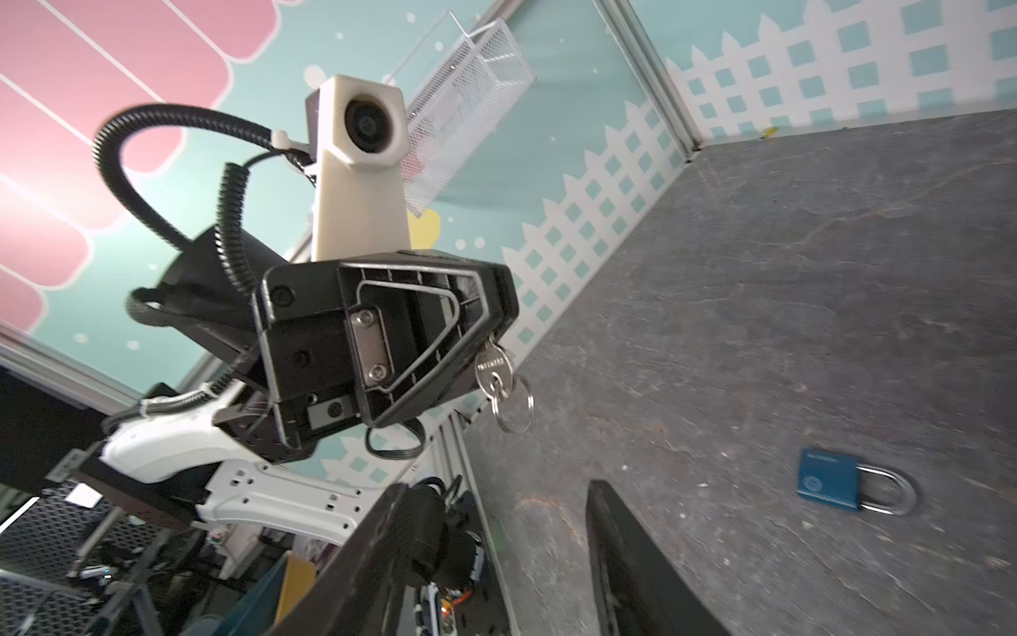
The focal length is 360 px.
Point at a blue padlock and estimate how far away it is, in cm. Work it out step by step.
Location: (828, 471)
Opposite edges: (852, 509), (861, 463)
Span in the image = sqrt((861 - 852)^2 + (509 - 463)^2) = 47 px
Physical span ≈ 3.3 cm
Depth = focal length * physical span / span in the image = 360 * 3.3 / 47 = 25.3 cm
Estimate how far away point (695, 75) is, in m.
0.638
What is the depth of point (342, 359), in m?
0.149
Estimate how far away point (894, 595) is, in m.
0.231
